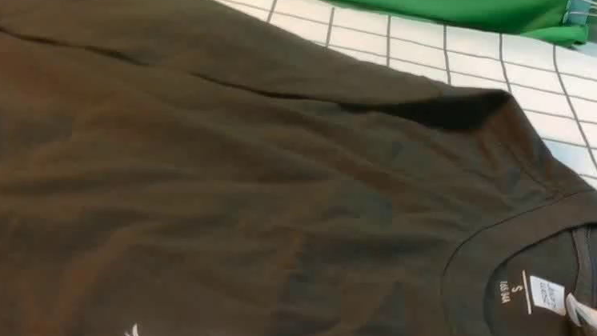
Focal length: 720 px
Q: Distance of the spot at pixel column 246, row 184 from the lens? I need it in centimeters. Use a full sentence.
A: Relative to the camera, the spot at pixel column 246, row 184 sits at a depth of 37.3 centimeters.
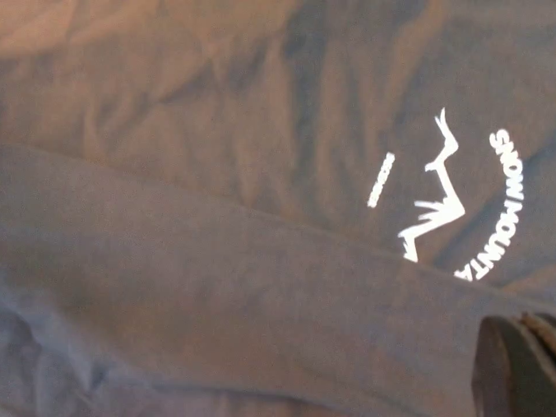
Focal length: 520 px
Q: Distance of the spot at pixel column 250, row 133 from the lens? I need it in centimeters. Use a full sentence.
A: Relative to the camera, the spot at pixel column 250, row 133 sits at a depth of 27.7 centimeters.
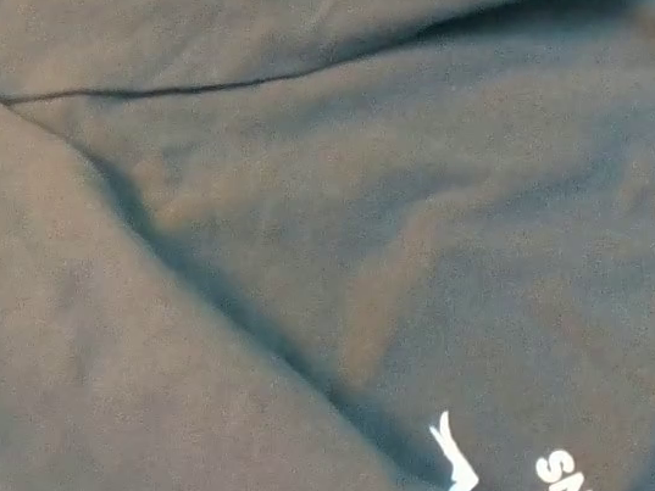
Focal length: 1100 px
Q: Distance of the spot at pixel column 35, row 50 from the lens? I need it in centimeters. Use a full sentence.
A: Relative to the camera, the spot at pixel column 35, row 50 sits at a depth of 34.2 centimeters.
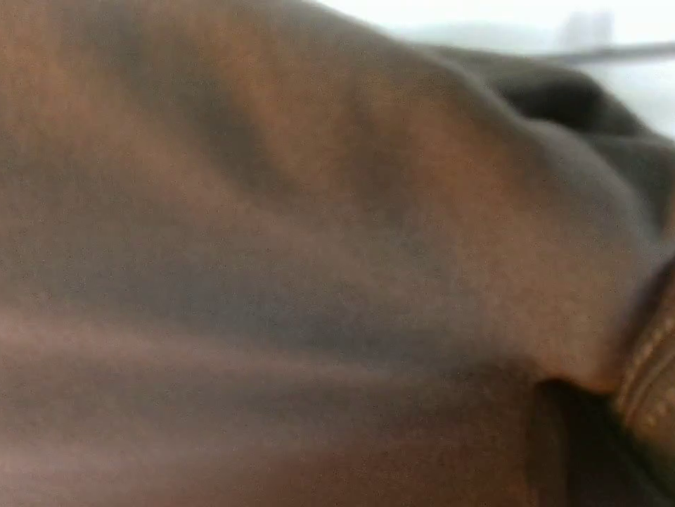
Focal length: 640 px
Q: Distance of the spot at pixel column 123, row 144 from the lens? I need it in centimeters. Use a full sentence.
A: Relative to the camera, the spot at pixel column 123, row 144 sits at a depth of 11.1 centimeters.
